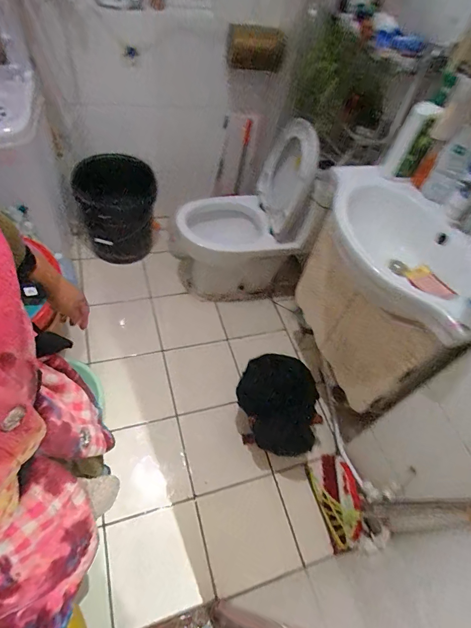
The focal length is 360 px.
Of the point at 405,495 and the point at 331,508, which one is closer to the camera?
the point at 405,495

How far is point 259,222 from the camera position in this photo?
1.707m

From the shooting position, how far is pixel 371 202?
124.3 centimetres

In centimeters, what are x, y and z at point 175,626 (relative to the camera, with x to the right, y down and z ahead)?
(-17.9, 93.0, 107.1)

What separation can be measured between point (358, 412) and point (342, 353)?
0.227 m

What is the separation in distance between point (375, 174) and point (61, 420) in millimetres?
1155

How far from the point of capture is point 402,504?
105.6 cm

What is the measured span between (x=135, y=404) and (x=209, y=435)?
34.2 cm

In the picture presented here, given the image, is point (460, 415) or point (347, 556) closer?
point (460, 415)

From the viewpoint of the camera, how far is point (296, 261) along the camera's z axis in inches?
65.24

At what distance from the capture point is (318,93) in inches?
59.86

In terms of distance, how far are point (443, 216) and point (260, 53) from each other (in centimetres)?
120.5

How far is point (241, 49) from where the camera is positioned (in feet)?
5.552

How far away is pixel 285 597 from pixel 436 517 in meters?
0.600

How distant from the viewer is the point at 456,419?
0.947 meters

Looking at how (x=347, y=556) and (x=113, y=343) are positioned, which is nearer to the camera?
(x=347, y=556)

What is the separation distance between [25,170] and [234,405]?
1.281 metres

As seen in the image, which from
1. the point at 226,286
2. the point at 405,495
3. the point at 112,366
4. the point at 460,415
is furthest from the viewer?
the point at 226,286

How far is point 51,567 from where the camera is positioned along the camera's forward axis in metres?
0.401

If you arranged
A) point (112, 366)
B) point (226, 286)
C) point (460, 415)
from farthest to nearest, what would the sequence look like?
point (226, 286) > point (112, 366) > point (460, 415)

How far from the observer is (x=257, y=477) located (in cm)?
141.6

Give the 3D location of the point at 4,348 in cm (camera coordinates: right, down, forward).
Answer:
(-17.0, 2.6, 26.5)

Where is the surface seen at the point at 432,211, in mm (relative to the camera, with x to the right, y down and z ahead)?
(599, -311, 1093)
